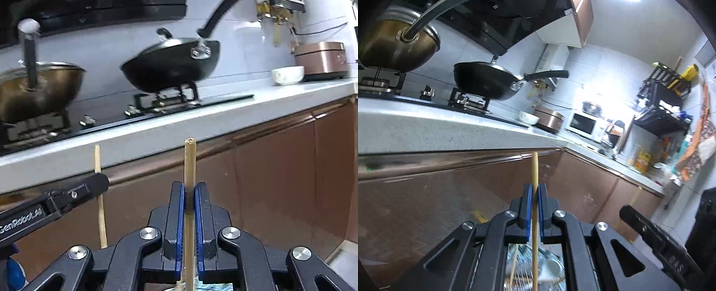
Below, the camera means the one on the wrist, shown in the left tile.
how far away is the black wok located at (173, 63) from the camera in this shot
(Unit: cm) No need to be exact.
It's roughly 57 cm from the lens.
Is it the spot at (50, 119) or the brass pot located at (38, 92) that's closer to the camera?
I'd say the brass pot located at (38, 92).
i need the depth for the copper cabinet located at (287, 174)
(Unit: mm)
528 mm, roughly.
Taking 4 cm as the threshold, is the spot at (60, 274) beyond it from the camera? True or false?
True.
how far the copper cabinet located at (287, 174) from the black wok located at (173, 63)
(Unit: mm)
Estimated: 413 mm.
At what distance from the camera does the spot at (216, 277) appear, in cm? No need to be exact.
7 cm.
